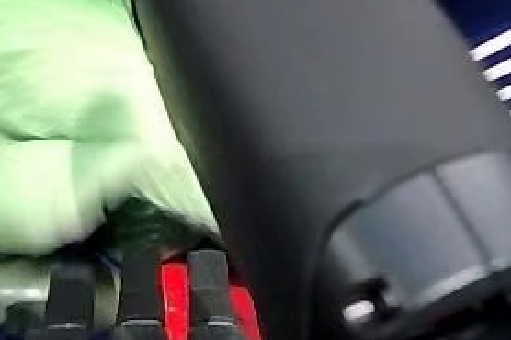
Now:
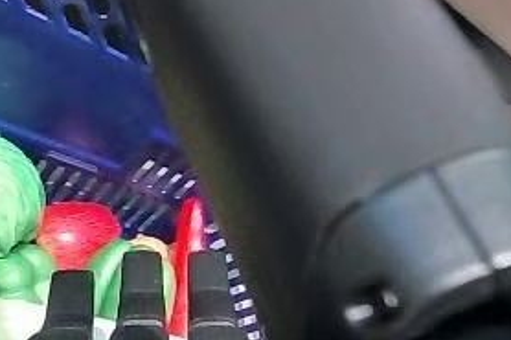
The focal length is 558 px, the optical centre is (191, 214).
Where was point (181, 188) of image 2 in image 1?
hidden
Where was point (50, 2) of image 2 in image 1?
out of view
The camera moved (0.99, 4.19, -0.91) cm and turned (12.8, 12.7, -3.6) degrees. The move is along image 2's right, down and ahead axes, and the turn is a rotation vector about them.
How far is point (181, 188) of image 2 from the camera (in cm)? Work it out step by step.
Same point in image 1: hidden, so can't triangulate
Estimated depth ≈ 46.3 cm
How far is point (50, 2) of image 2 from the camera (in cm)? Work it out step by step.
Same point in image 1: out of view, so can't triangulate
Estimated depth ≈ 34.4 cm
